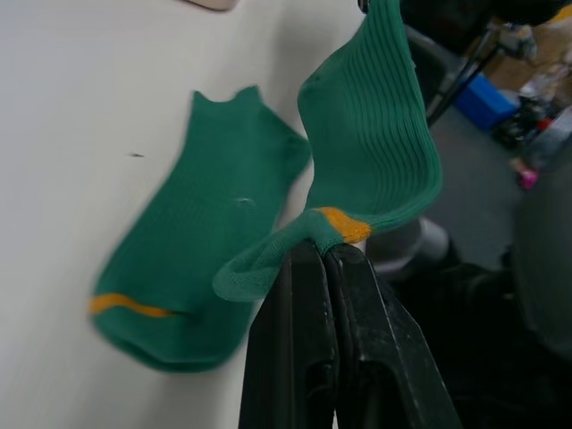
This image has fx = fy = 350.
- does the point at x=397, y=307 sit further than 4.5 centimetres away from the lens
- yes
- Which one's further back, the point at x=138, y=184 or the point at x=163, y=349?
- the point at x=138, y=184
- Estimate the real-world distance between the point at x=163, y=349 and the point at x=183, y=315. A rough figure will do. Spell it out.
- two centimetres
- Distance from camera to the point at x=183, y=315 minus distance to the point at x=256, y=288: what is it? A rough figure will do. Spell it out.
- six centimetres
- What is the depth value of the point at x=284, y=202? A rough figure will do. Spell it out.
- twenty-four centimetres
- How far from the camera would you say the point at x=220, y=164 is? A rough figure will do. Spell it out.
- twenty-four centimetres
